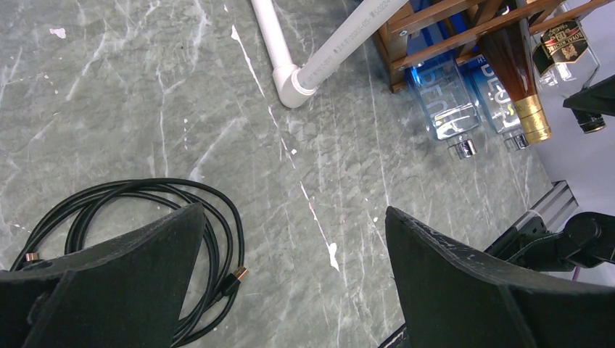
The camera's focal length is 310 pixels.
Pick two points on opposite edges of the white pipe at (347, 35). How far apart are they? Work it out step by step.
Real size ≈ 2.4 cm
Opposite edges: (339, 27), (358, 47)
Size in pixels = sqrt((358 - 339)^2 + (47 - 27)^2) = 28 px
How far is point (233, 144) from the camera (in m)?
0.349
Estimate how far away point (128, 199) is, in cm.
28.4
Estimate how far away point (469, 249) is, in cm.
9.5
